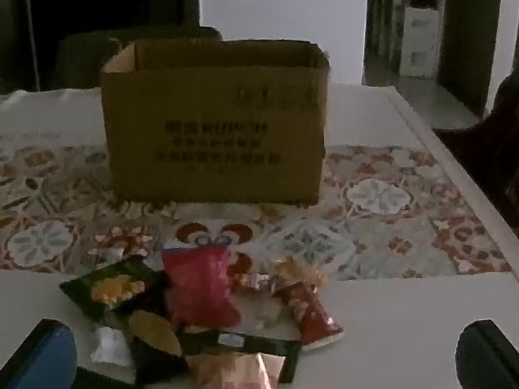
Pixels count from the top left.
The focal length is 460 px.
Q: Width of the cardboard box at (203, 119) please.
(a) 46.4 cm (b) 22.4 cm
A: b
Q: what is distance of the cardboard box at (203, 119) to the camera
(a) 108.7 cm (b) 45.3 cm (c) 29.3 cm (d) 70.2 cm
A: b
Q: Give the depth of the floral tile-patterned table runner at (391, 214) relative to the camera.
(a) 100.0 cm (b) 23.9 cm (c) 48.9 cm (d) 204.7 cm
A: c
